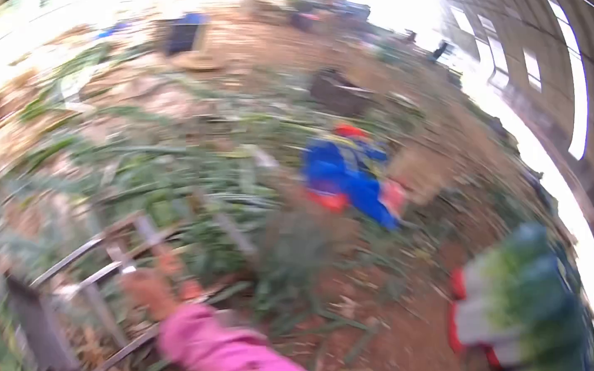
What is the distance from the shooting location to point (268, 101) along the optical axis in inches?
67.83

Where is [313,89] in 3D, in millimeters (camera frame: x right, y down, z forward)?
(140, -799, 2035)

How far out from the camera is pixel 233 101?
5.201ft

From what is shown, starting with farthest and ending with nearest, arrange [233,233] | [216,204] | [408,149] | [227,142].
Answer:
[408,149], [227,142], [216,204], [233,233]

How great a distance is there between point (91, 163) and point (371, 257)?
1.391 m

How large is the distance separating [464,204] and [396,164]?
855 mm

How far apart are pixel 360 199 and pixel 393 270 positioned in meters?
0.407

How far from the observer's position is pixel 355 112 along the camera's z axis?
2057mm

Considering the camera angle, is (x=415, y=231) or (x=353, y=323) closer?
(x=353, y=323)

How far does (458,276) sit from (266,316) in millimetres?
1122

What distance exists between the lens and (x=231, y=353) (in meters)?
0.287

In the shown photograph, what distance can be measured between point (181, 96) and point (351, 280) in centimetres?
139.4

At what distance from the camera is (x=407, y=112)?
100.69 inches

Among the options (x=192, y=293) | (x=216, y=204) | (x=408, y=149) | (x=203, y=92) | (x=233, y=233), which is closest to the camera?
(x=192, y=293)

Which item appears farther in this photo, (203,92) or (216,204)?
(203,92)

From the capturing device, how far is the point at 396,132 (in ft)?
6.616

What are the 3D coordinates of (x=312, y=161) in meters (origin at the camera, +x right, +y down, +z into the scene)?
(0.081, -0.126, 1.348)

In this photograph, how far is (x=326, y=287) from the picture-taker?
0.978 meters

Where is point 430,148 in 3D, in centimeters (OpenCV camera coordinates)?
(119.2, -35.2, 206.0)

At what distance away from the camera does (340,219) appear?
3.868 feet

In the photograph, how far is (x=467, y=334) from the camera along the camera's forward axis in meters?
0.954

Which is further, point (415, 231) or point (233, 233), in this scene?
point (415, 231)

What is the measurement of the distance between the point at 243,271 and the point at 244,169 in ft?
1.786
